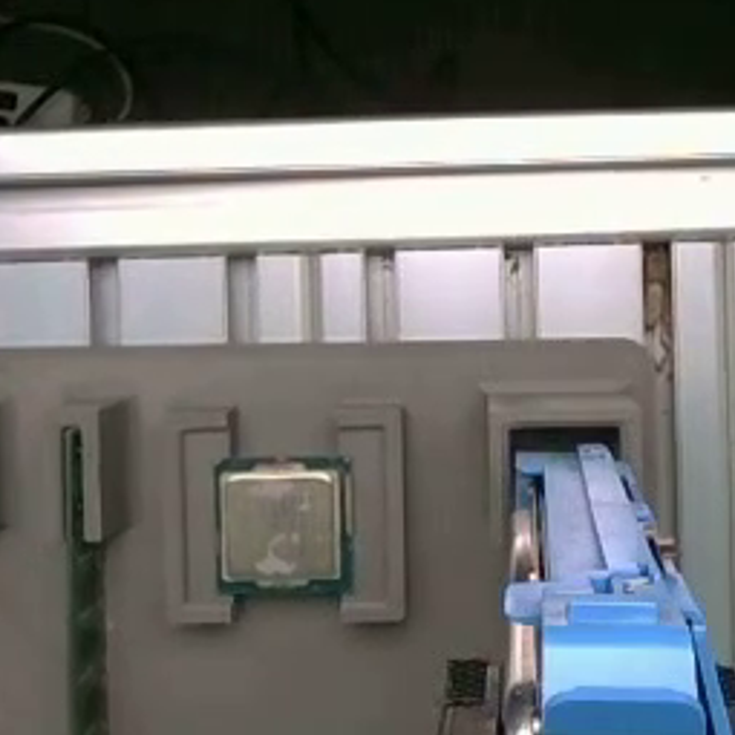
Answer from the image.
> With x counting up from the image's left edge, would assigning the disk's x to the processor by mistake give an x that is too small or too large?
too large
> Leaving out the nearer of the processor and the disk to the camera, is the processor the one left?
yes
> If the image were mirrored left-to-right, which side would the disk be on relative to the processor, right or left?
left
